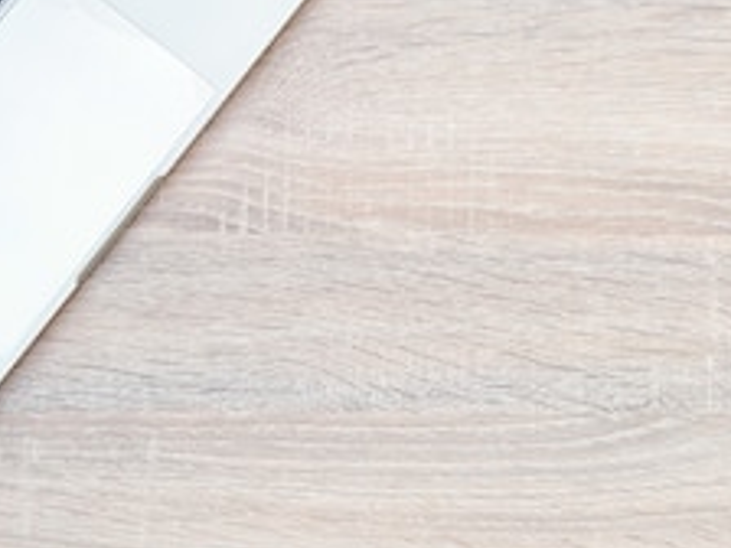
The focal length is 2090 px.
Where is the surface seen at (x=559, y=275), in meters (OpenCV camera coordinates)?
(0.09, 0.00, 0.95)

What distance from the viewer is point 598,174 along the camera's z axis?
3.11 ft

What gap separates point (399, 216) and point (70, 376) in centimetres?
16

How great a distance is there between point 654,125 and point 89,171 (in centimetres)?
26

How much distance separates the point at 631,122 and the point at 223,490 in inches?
9.8

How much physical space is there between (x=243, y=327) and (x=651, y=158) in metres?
0.20

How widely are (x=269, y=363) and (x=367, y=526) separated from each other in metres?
0.08

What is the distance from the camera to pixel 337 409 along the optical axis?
0.94m

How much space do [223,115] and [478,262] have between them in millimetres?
133

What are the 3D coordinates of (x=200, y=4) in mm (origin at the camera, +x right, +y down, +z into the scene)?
(-73, -120, 927)

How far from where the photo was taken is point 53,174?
920 mm

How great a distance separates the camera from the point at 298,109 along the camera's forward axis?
0.94m

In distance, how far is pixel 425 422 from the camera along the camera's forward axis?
3.09ft

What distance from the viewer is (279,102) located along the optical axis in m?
0.94

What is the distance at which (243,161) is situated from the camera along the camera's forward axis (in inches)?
37.0

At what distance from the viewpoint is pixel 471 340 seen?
3.10ft

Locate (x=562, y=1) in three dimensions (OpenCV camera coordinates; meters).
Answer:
(0.09, -0.12, 0.95)

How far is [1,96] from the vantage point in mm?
918
